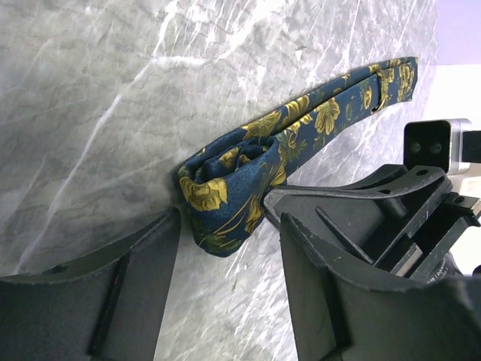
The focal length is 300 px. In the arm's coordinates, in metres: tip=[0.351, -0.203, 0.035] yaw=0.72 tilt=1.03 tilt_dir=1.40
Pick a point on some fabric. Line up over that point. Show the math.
Fabric: at (224, 180)
Spot straight below the gripper: (227, 217)
Offset right in the image ≈ -0.006 m
Offset up in the image ≈ 0.022 m
Image right, in the arm's axes = (cos(yaw), sin(yaw)) = (cos(0.72), sin(0.72)) = (0.752, 0.659)
Image up, in the arm's axes = (-sin(yaw), cos(yaw)) = (-0.659, 0.752)
Move = offset right × image right + offset up × image up = -0.006 × (0.752, 0.659) + 0.022 × (-0.659, 0.752) = (-0.019, 0.013) m
Target = tip + move = (0.351, -0.203) + (-0.019, 0.013) = (0.332, -0.190) m
Length of the move = √((-0.019)² + 0.013²) = 0.023 m
Lined up to begin with (within 0.02 m)? 0.023 ≥ 0.02, so no
